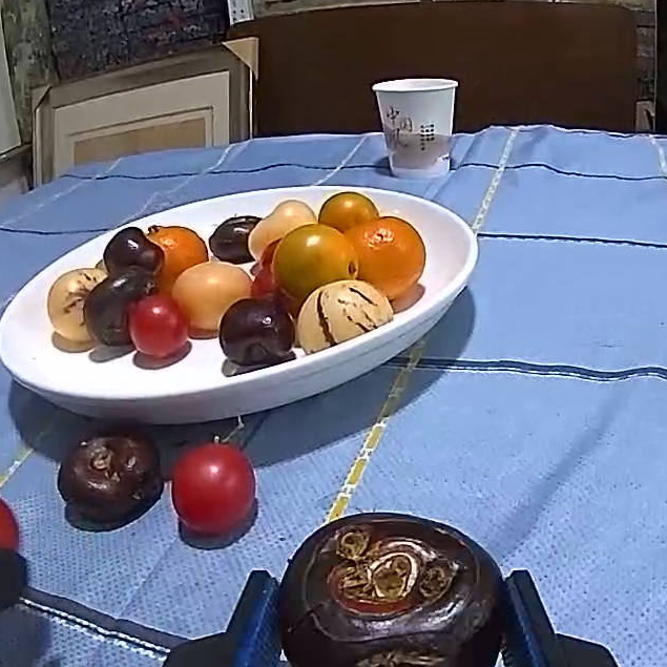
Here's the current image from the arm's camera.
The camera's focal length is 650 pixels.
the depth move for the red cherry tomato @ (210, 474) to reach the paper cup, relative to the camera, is farther
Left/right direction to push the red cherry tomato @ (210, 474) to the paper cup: right.
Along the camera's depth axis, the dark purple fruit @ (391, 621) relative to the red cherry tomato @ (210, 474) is closer.
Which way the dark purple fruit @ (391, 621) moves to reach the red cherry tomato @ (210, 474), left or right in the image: left.
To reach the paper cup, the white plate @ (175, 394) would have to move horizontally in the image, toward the right.
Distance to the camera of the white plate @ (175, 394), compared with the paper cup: closer.
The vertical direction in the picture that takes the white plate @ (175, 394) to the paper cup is up.
